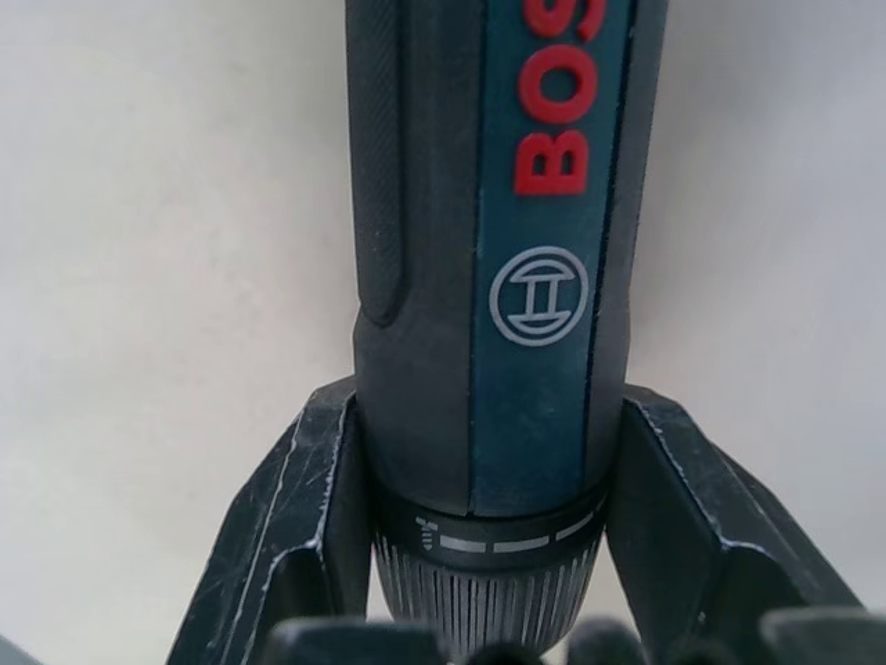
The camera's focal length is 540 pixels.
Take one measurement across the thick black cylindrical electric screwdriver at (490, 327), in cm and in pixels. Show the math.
Physical span ≈ 3.5 cm
Edge pixels: (356, 327), (627, 327)
Apparent span = 627 − 356 = 271 px
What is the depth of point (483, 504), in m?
0.071
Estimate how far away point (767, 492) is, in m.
0.064
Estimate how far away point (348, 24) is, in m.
0.061
